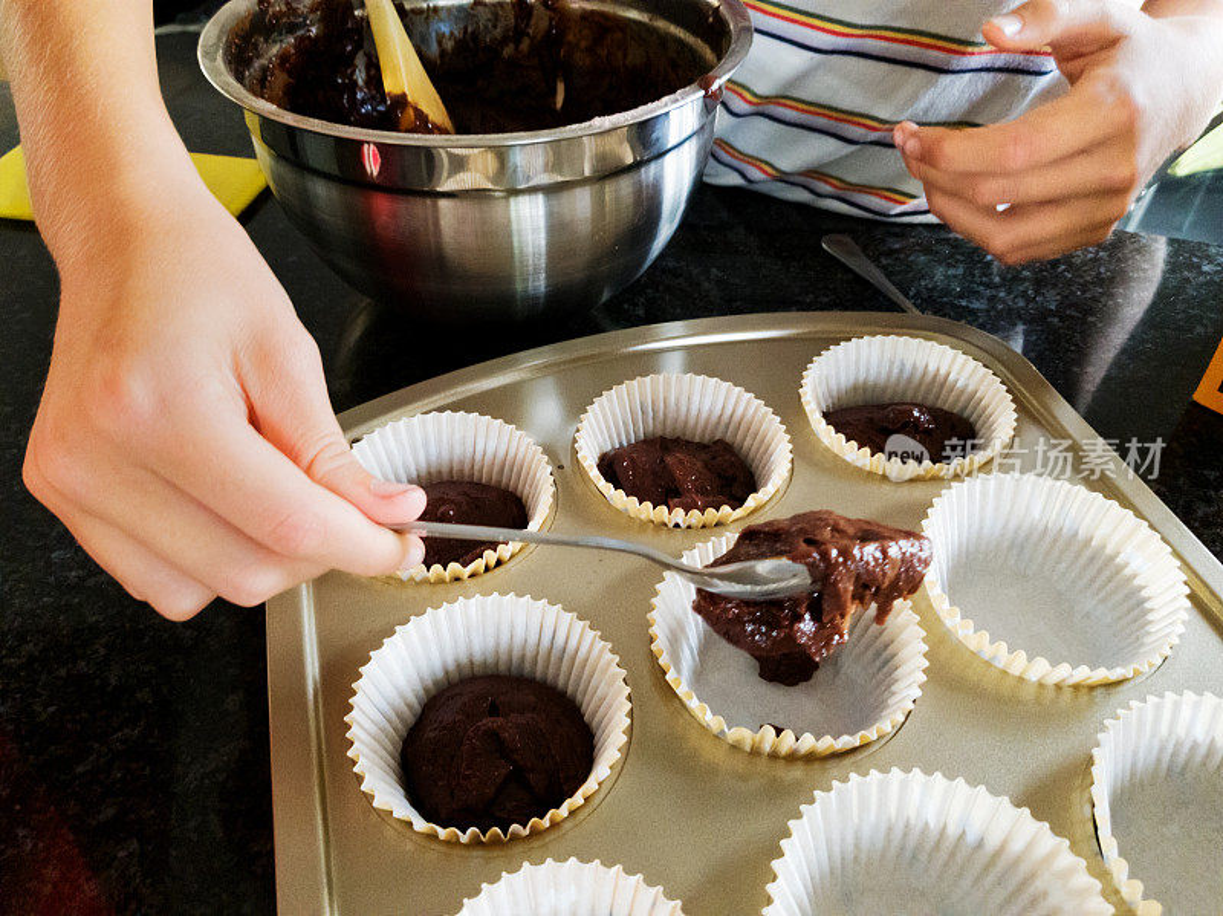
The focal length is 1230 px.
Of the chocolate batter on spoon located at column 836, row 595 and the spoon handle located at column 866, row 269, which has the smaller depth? The chocolate batter on spoon
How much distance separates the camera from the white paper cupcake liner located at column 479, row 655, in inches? 13.1 in
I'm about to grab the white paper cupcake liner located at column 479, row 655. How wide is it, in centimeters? 7.3 cm
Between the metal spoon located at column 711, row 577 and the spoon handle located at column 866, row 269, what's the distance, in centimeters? 18.4 cm
